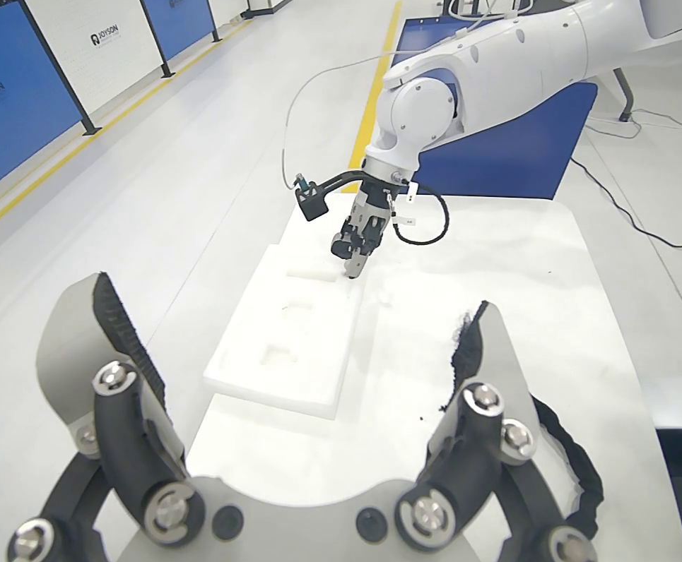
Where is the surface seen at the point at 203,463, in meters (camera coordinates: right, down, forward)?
(-0.185, 0.248, 0.431)

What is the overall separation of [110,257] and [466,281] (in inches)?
69.87

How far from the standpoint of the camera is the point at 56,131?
250.4 cm

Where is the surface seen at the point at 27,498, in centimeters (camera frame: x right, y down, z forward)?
(-101.8, 71.2, 92.1)

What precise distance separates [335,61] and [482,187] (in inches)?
125.90

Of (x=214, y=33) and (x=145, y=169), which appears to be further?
(x=214, y=33)

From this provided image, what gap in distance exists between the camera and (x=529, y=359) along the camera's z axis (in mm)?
522

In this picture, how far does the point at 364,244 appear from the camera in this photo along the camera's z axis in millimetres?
519

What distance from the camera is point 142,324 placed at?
1.36m

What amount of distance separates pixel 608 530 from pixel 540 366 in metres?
0.21

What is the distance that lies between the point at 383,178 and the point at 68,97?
137.53 inches

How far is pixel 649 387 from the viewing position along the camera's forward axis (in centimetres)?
110.1

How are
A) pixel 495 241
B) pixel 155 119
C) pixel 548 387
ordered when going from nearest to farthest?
pixel 548 387
pixel 495 241
pixel 155 119

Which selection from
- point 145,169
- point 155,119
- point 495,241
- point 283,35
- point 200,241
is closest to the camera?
point 495,241

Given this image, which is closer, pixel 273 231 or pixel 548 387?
pixel 548 387

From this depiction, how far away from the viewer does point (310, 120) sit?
2516 millimetres

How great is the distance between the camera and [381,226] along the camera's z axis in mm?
510

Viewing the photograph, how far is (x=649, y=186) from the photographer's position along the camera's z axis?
1750mm

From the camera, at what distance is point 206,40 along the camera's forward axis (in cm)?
467.5

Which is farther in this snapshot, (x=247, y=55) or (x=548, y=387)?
(x=247, y=55)

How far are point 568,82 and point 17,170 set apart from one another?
3.51m

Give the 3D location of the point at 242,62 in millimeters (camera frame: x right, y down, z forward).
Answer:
(-1116, -2495, 3718)

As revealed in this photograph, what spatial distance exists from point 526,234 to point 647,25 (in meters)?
0.39
